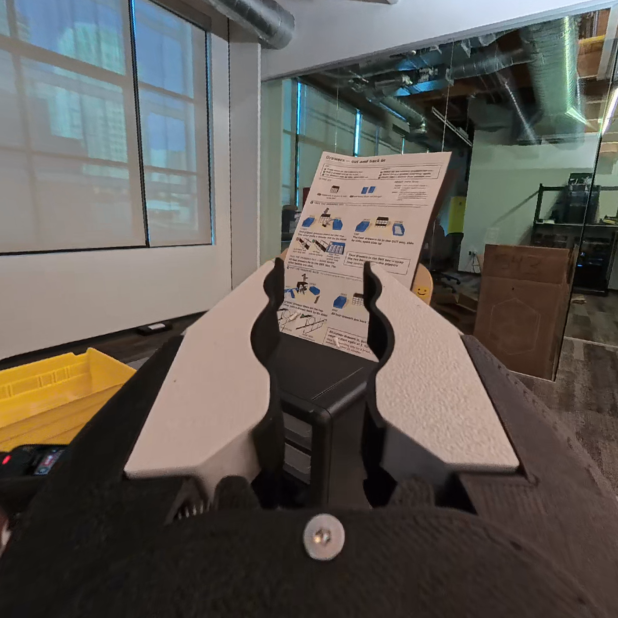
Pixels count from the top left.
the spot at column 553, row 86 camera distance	4.08m
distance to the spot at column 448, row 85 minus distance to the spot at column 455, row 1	1.70m
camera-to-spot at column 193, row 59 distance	3.28m
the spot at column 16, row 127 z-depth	2.46m
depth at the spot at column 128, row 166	3.04m
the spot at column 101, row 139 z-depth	2.86m
